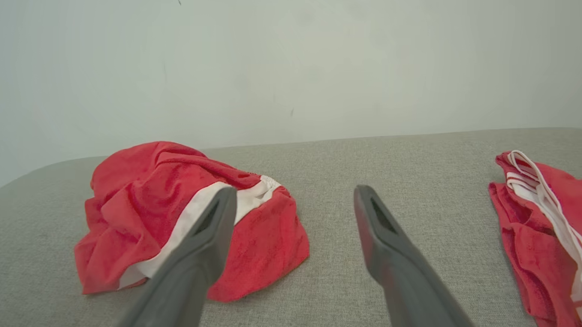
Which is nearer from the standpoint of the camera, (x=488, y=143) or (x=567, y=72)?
(x=488, y=143)

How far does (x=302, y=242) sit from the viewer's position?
250 millimetres

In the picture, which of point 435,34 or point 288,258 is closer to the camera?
point 288,258

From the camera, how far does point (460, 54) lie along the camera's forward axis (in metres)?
0.528

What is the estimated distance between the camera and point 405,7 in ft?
1.670

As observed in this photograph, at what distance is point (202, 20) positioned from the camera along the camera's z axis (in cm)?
58.7

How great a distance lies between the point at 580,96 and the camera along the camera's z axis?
51.9cm

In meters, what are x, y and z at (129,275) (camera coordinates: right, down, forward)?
(-0.113, 0.078, 0.208)

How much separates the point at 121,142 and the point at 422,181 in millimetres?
744

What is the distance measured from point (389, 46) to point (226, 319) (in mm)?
525

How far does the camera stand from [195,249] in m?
0.080

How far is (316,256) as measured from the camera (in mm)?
248

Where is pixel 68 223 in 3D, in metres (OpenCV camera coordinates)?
(-0.269, 0.073, 0.359)

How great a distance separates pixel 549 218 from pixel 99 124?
35.19 inches

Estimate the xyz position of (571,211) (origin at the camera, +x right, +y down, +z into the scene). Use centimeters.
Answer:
(22.0, 3.8, 21.4)

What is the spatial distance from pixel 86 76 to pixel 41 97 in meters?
0.168

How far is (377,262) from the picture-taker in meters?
0.082

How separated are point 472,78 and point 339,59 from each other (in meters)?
0.258

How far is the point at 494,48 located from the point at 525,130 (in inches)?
7.43

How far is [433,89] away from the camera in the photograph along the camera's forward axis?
568mm

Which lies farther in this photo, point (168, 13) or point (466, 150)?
point (168, 13)

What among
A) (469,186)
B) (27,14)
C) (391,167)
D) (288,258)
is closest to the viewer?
(288,258)

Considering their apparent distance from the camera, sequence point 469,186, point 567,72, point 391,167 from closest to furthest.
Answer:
1. point 469,186
2. point 391,167
3. point 567,72
